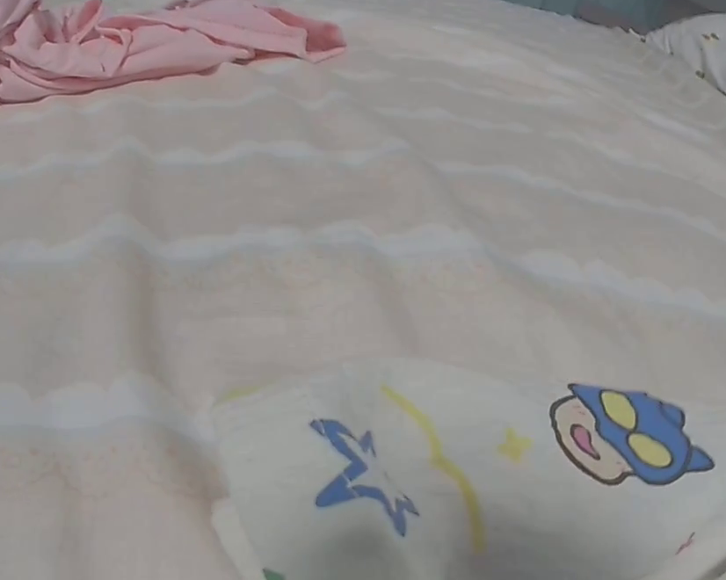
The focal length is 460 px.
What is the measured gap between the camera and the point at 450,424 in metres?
0.098

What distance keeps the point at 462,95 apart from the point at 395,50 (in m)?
0.119

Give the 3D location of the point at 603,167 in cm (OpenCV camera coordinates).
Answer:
(15.1, -8.7, 28.1)

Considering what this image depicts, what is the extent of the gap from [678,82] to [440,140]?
69.1 cm

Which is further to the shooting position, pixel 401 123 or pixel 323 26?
pixel 323 26

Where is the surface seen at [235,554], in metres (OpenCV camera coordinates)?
(-0.031, 0.059, 0.091)

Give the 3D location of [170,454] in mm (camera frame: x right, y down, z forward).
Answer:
(-52, 40, 110)

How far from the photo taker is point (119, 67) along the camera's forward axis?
0.314m

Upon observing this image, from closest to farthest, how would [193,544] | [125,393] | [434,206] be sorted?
[193,544]
[125,393]
[434,206]

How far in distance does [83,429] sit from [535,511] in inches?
4.77

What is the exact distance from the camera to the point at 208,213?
0.623ft

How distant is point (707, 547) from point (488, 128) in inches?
10.44

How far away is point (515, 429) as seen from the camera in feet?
0.321

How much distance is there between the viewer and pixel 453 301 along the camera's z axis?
0.520 feet

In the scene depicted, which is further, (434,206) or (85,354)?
(434,206)

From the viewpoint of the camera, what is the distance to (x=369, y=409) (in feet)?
0.333

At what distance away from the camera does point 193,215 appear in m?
0.189

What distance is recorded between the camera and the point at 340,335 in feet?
0.469

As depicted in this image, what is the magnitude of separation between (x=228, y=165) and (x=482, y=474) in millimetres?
186

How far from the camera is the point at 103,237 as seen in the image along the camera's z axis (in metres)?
0.178

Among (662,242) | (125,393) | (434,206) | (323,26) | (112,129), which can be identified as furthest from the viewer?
(323,26)

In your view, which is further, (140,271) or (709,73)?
(709,73)

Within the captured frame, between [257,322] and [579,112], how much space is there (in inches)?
13.24
